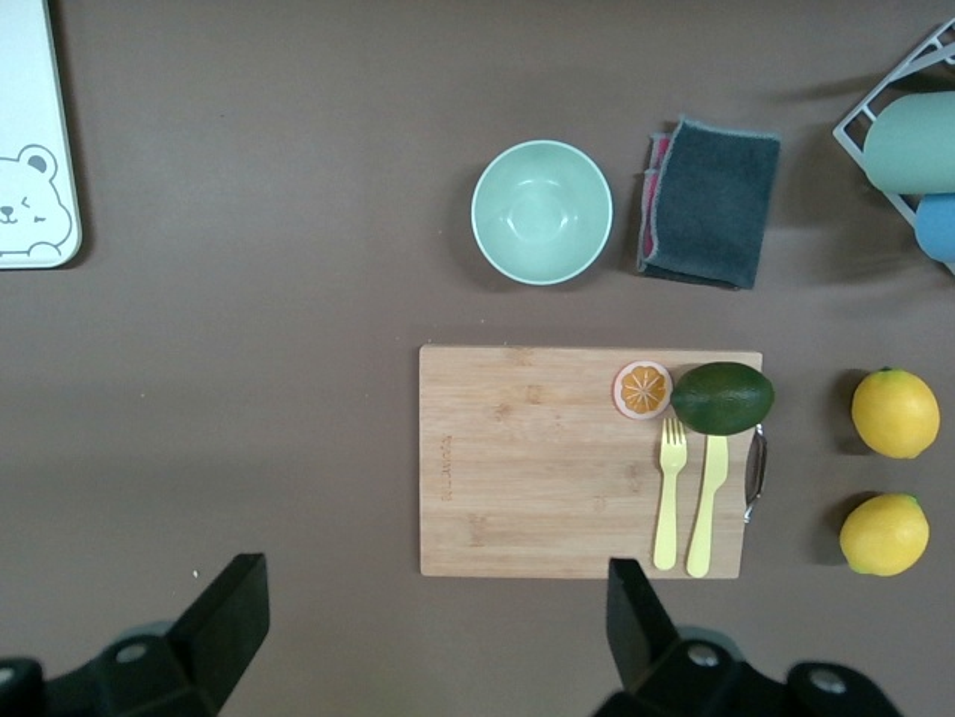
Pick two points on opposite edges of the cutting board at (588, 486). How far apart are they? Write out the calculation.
Real size ~ 23.8 cm
Opposite edges: (587, 577), (591, 350)
Size in pixels = sqrt((591 - 587)**2 + (577 - 350)**2) = 227 px
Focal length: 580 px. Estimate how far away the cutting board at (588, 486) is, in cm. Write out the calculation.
Depth = focal length * real size / size in pixels = 580 * 23.8 / 227 = 60.8 cm
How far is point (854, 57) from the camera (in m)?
0.52
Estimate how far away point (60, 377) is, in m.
0.57
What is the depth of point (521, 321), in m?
0.56
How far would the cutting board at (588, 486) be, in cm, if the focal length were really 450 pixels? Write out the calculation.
Depth = focal length * real size / size in pixels = 450 * 23.8 / 227 = 47.2 cm
